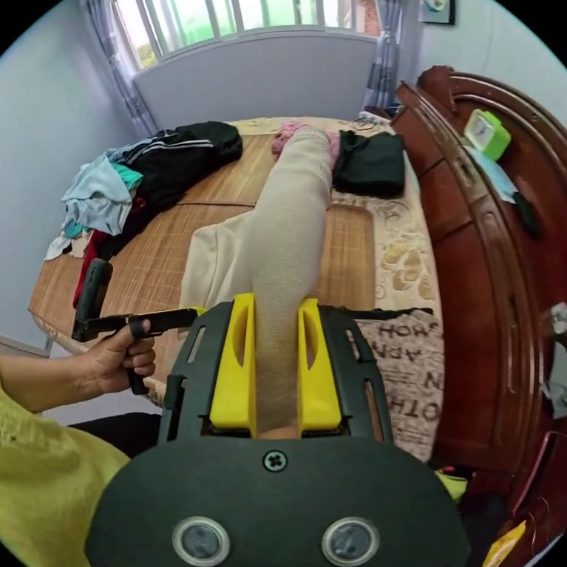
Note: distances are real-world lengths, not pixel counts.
I'm wondering how far the point at (153,142) is from the point at (369,175). Round it.
Answer: 114 centimeters
I'm wondering how far the point at (410,270) is from the point at (145,261). Round it.
Answer: 114 centimeters
I'm wondering how far the point at (238,137) is from the point at (402,282). Round it.
Answer: 131 centimeters
Of the point at (410,270) and the point at (145,261), is the latter farther from the camera?
Answer: yes
Could you estimate how far the point at (369,175) is from the camera? Round it.
Answer: 82 centimeters
Depth of the point at (238,137) from the viewer? Round it.
Answer: 119 centimeters
Tell me: the point at (402,282) or the point at (259,180), which is nearer the camera?
Answer: the point at (402,282)
Tell me the distance from the viewpoint to the point at (153,142). Round it.
Answer: 88 centimeters
